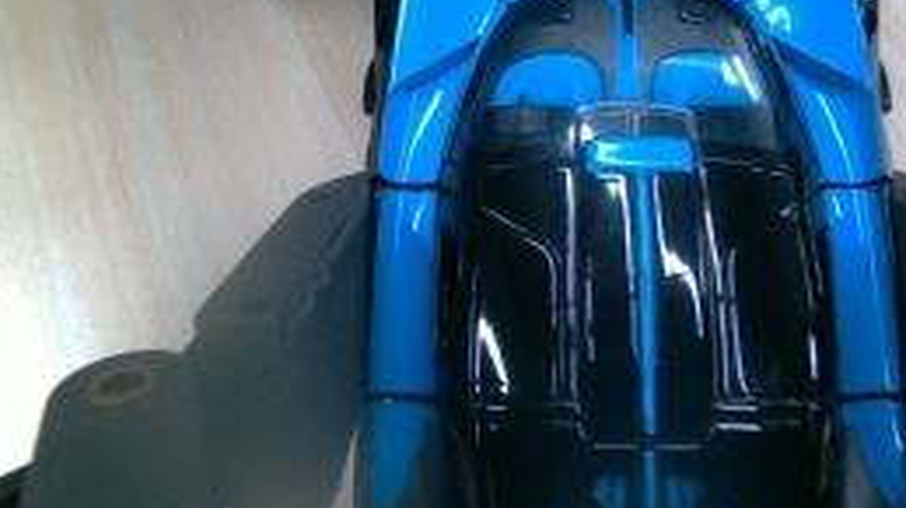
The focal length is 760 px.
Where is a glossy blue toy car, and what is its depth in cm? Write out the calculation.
Pixel: (634, 425)
Endpoints: (376, 204), (886, 204)
Span in pixels = 886 − 376 = 510 px
Actual span ≈ 5.6 cm
Distance from the camera = focal length × actual span / span in pixels = 760 × 5.6 / 510 = 8.3 cm
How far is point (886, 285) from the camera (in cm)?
8.2
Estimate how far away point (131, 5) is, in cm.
19.3
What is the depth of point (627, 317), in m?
0.079
